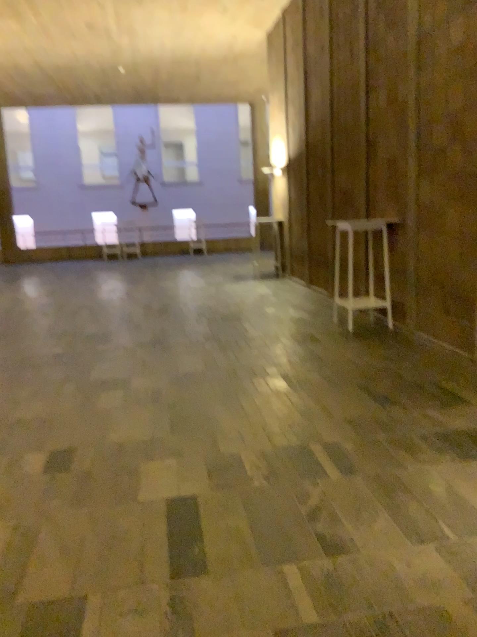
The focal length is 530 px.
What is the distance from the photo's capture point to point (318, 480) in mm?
2732

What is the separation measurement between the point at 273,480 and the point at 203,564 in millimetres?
733

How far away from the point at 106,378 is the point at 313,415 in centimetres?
190

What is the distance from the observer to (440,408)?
3.61 meters

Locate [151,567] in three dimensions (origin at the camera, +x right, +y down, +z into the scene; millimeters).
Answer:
(-340, 1011, 2109)

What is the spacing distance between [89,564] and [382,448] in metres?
1.72

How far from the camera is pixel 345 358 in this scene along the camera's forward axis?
486 centimetres

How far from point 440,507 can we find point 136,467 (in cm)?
157

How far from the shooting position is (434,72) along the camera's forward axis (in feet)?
15.4

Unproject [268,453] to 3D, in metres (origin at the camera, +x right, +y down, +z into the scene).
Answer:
(0.18, 0.82, 3.08)

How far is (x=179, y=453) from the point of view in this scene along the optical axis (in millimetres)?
3119

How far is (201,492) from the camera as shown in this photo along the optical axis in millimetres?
2662

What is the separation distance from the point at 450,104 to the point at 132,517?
4.20 metres

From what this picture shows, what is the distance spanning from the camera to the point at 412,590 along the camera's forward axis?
1913mm

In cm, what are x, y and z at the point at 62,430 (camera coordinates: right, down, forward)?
(-116, 79, 353)

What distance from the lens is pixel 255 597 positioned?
1.92 m

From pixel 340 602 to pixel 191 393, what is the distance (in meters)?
2.39

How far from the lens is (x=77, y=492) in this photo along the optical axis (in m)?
2.72
